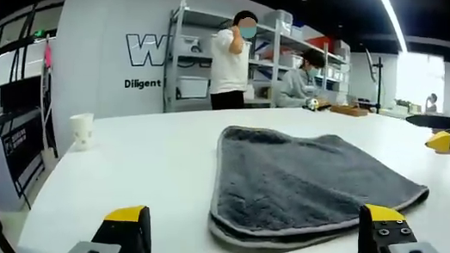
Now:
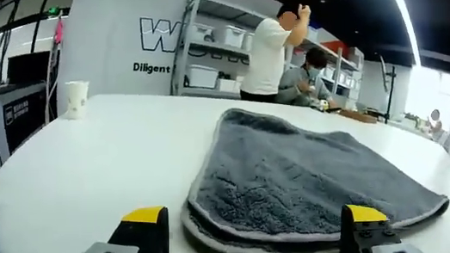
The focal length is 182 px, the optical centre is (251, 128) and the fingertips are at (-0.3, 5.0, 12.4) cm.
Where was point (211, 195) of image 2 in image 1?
[227, 208]
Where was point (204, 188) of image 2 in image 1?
[221, 203]
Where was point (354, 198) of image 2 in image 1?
[338, 197]
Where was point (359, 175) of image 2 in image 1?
[346, 175]
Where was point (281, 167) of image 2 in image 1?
[278, 178]
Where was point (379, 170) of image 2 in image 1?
[365, 169]
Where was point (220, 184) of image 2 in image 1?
[233, 199]
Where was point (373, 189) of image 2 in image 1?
[359, 187]
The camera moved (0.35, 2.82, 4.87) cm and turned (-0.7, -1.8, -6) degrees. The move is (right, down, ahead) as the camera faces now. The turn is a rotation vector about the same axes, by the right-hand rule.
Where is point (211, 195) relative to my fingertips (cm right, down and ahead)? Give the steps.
Match in image 1: (227, 208)
Lens distortion: small
Corrected for the turn = (227, 208) rotated by (0.7, 1.8, 6) degrees = (225, 202)
Shift in x = 225 - 211 = 14 px
Pixels from centre = 225 - 251 = -26 px
Depth = (focal length × move right - pixels from centre × move ahead) / shift = (182 × 0.35 - (-26) × 4.87) / 14 = (63.7 - (-126.62)) / 14 = 190.32 / 14 = 13.6 cm
Right of the camera ≈ -3.2 cm
Down from the camera ≈ 5.4 cm
Offset = (right, down, depth) - fingertips = (-3.2, 5.4, 13.6) - (-0.3, 5.0, 12.4) = (-2.9, 0.4, 1.2) cm
Between the fingers? maybe
